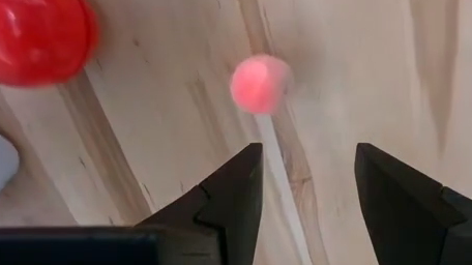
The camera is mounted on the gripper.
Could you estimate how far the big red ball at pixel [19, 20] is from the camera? Roughly 5.1 inches
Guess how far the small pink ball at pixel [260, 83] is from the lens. Roughly 6.6 inches
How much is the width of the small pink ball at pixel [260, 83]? Roughly 1.1 inches
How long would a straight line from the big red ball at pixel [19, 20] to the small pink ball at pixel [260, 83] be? Roughly 4.0 inches
